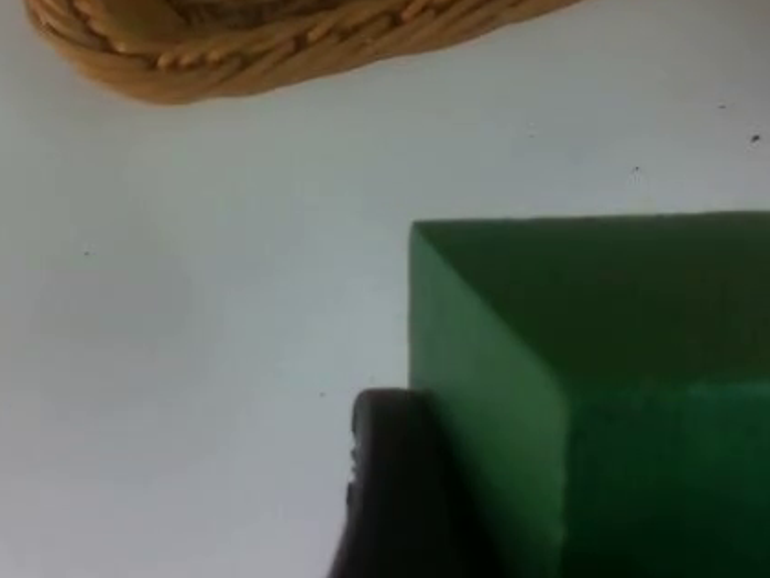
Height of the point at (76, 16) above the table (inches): 2.7
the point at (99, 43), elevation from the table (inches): 2.6
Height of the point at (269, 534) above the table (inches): 0.0
